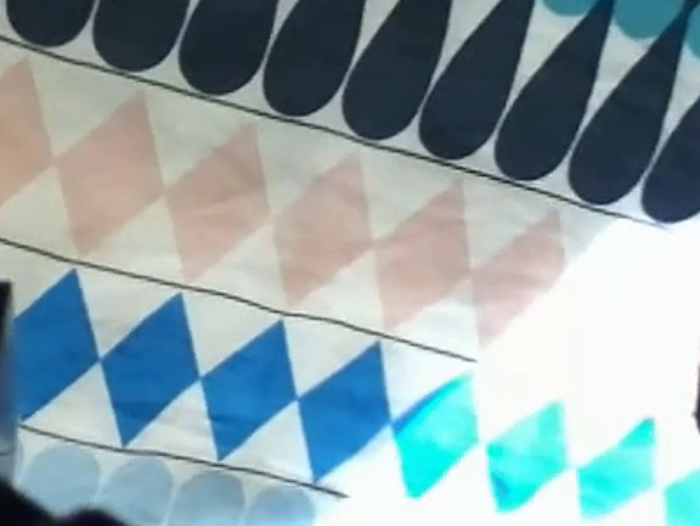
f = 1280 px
farther from camera: point (409,233) than point (507,512)? Yes or no?
no
camera to point (189,310) distance pls
I need it in inches. A rough figure will do.
It's roughly 12 inches from the lens.
How far into the scene is point (226,385), counting from the camera, in inches? A rough figure will do.
Point (226,385) sits about 12 inches away.
Measure the straight-line distance from point (409,233) to point (226,385). I need it in inches. A rough figure will do.
Somewhere around 2 inches.
